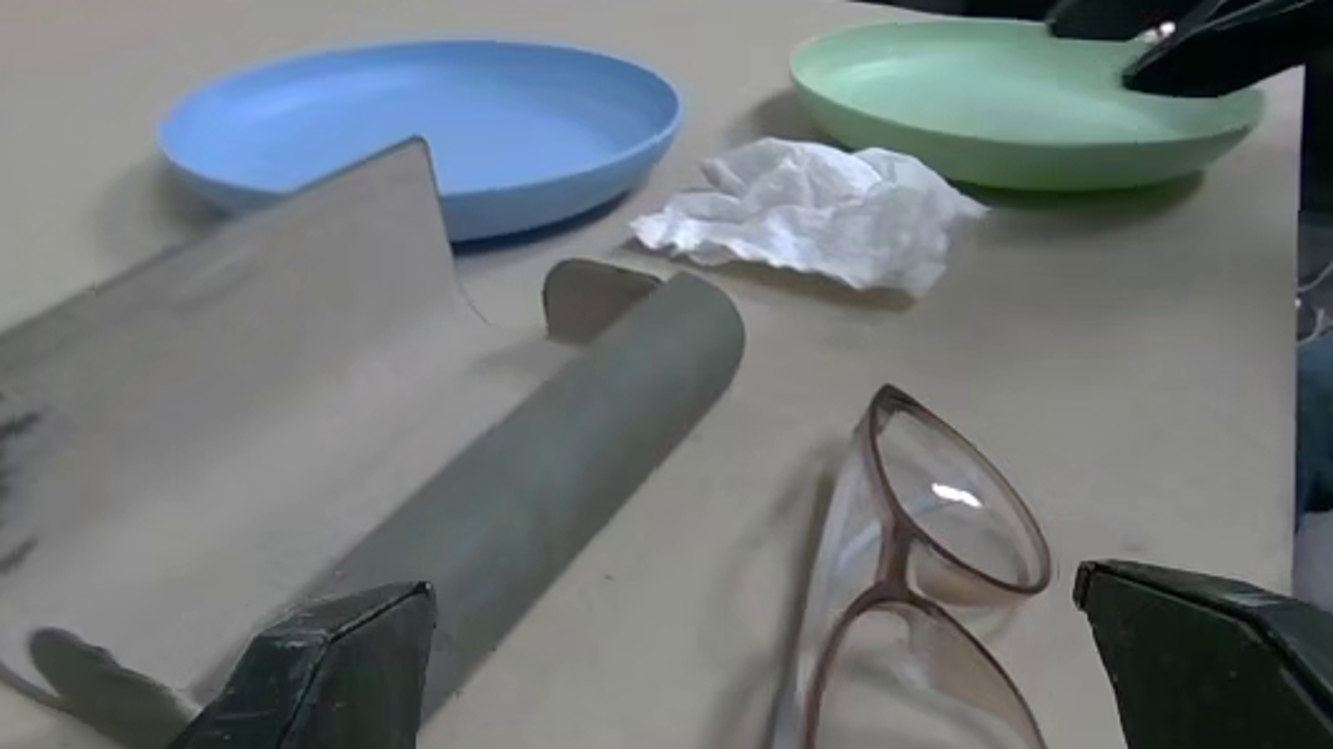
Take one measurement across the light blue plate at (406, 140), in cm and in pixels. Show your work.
Actual span: about 17.5 cm
Edge pixels: (161, 140), (670, 140)
Apparent span = 670 - 161 = 509 px
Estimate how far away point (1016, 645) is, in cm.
18.8
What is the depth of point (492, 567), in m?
0.172
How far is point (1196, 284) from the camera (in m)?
0.295
